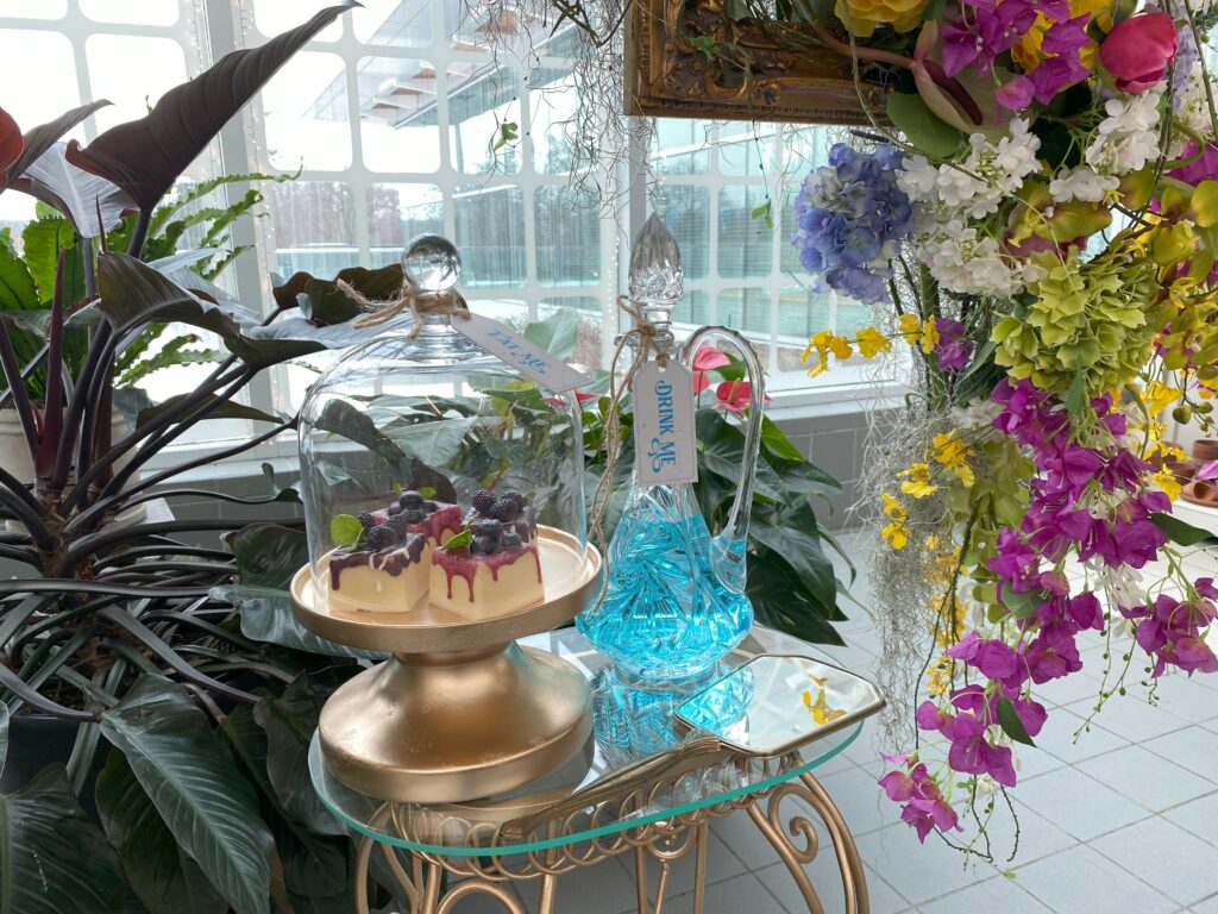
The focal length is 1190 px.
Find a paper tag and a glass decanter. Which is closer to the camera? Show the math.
Paper tag: pixel (521, 354), depth ≈ 76.6 cm
Glass decanter: pixel (671, 529), depth ≈ 85.1 cm
Compare the depths: 76.6 < 85.1
Answer: paper tag
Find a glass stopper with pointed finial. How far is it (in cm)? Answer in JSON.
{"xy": [655, 268], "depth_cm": 79.4}
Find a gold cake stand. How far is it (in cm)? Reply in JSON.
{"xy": [457, 690], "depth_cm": 75.9}
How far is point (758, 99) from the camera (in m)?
0.74
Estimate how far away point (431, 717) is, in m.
0.75
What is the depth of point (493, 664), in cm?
77.8
